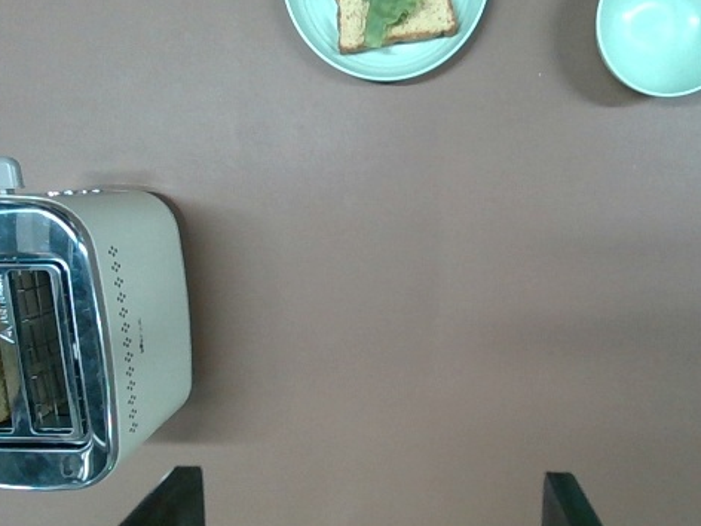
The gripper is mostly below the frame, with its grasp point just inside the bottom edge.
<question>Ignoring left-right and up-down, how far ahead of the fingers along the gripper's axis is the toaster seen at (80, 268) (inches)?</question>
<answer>11.7 in or so.</answer>
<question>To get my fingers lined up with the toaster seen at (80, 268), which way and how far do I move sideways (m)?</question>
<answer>My estimate is 0.253 m to the left.</answer>
